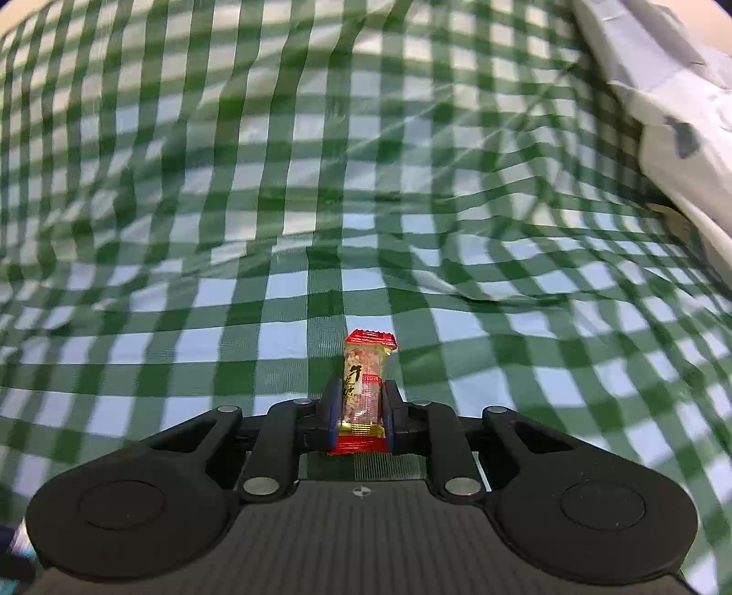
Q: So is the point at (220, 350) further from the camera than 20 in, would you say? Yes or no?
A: No
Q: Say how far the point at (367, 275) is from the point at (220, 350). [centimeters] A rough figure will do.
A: 12 cm
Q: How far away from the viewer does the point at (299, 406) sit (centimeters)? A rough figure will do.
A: 10 cm
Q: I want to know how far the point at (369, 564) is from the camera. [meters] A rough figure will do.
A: 0.04 m
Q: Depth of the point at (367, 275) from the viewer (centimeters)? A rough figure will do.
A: 27 cm
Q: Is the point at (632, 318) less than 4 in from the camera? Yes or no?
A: No
